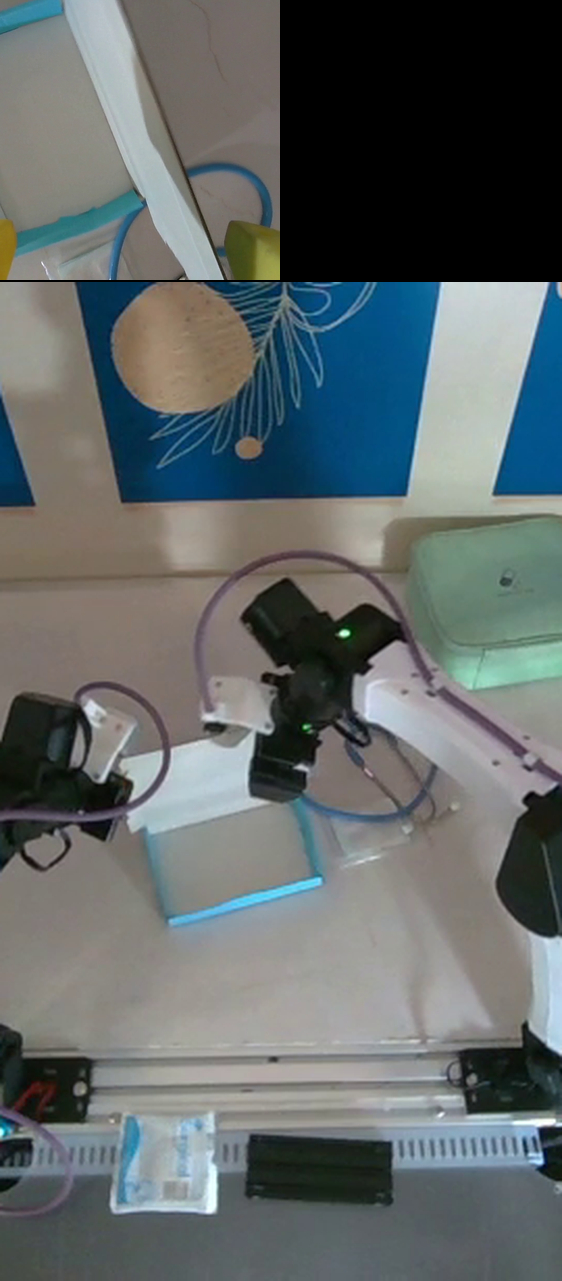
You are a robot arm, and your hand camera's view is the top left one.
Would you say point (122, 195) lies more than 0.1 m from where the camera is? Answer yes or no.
yes

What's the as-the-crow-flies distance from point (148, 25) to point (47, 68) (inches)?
Looks like 4.3 in.

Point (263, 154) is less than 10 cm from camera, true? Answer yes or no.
no

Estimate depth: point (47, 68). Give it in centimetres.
It's 23.3 cm away.

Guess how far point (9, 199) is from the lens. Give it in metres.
It's about 0.234 m away.

